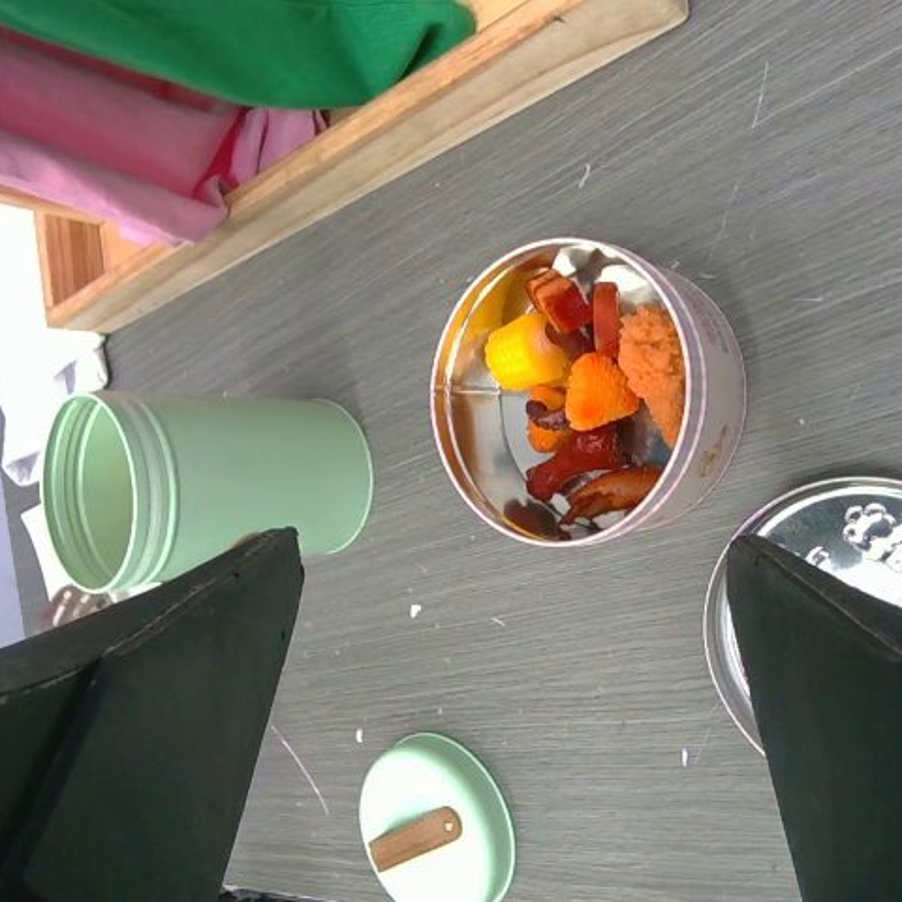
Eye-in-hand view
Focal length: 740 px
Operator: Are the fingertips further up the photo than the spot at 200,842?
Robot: Yes.
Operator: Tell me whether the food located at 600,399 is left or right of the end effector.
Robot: Right, judging by the image.
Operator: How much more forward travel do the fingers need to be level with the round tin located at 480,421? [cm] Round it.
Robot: Close to 18cm.
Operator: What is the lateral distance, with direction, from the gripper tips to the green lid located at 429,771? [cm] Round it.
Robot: Should be 5cm to the left.
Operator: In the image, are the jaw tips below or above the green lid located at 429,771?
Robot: The jaw tips appear above the green lid located at 429,771 in the image.
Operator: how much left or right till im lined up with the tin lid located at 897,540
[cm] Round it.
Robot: Probably 16cm to the right.
